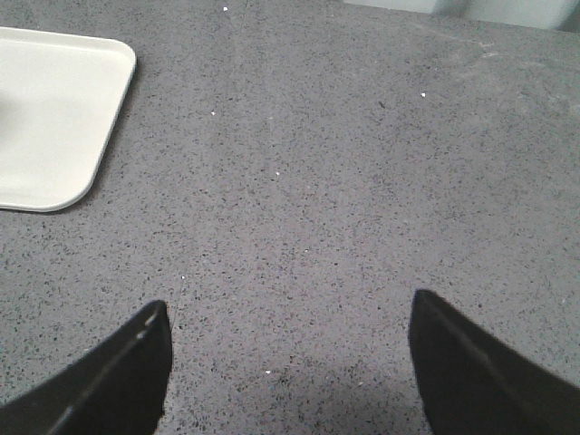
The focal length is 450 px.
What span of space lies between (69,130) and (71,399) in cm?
39.8

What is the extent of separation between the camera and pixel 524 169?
1.479ft

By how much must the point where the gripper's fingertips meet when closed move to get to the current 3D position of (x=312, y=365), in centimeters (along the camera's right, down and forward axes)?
(1.5, 8.1, 20.2)

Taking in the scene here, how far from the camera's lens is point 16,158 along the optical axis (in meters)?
0.39

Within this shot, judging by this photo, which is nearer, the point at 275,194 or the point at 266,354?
the point at 266,354

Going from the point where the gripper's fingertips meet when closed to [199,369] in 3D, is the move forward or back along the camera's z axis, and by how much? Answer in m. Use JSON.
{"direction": "forward", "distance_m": 0.193}

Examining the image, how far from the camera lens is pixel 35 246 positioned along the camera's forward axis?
1.146ft

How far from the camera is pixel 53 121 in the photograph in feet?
1.38

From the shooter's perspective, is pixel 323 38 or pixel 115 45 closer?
pixel 115 45

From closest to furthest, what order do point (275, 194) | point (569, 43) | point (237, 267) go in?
point (237, 267) → point (275, 194) → point (569, 43)

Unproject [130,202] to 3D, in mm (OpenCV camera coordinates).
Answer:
(-133, -4, 381)

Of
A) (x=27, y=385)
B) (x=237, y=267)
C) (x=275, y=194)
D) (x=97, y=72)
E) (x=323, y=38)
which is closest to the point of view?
(x=27, y=385)

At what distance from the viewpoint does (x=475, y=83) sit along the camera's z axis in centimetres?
52.3

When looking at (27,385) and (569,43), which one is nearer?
(27,385)

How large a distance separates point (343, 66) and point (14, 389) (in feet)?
1.42

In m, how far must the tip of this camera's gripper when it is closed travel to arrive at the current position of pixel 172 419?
0.22

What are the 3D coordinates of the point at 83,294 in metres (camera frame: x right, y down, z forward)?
(-0.150, 0.065, 0.331)

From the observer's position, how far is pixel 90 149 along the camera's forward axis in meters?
0.41

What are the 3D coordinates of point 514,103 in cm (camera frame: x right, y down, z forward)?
(25.6, -11.7, 50.8)

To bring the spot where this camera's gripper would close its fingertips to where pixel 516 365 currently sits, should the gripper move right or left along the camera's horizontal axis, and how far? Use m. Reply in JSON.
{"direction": "right", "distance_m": 0.037}

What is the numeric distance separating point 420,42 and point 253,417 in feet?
1.55

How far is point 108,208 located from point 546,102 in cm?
48.2

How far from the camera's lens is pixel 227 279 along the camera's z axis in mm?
349

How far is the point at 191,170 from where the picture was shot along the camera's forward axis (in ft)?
1.33

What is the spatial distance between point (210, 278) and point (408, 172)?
216mm

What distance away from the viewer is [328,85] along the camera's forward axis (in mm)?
495

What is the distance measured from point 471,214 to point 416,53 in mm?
233
